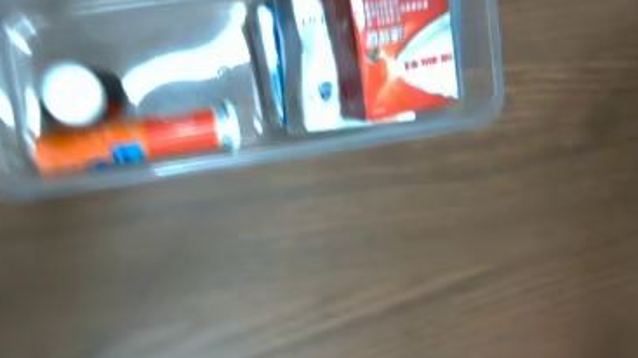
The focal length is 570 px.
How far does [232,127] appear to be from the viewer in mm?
385

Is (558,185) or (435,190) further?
(558,185)

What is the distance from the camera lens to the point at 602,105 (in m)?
0.521

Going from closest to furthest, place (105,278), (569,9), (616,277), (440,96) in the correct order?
(440,96) < (105,278) < (569,9) < (616,277)

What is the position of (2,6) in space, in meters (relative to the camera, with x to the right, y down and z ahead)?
(-0.213, -0.117, 0.356)

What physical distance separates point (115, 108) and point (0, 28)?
9.2 cm

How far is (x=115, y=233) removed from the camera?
0.391 m

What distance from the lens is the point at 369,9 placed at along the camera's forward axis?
331mm

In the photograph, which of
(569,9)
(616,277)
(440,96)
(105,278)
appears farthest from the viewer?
(616,277)

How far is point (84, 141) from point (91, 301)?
0.120m

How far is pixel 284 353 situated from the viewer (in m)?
0.440

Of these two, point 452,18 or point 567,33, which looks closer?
point 452,18

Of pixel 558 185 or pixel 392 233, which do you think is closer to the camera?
pixel 392 233

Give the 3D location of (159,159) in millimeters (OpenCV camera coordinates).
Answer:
(-109, -14, 375)

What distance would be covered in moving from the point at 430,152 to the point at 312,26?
0.164m

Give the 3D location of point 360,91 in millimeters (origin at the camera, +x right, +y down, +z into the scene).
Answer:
(23, -51, 340)

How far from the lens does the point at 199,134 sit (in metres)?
0.376

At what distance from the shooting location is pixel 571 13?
504 millimetres

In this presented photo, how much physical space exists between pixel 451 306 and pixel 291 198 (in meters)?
0.167

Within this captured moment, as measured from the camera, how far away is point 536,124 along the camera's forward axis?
0.500 meters

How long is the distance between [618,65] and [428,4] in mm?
258

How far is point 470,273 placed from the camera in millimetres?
490

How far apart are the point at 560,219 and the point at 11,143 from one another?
44.7cm
